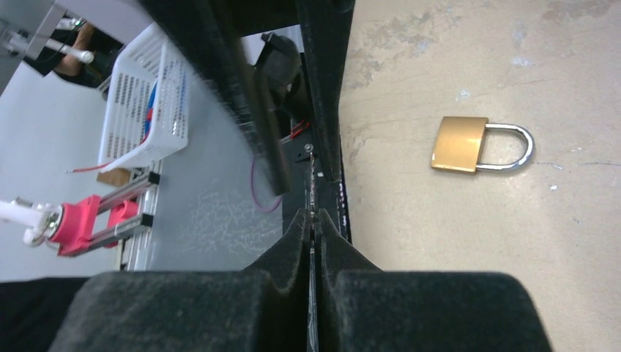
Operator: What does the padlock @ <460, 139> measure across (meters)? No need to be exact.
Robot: 0.06
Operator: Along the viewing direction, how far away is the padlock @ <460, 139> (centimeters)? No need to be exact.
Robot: 36
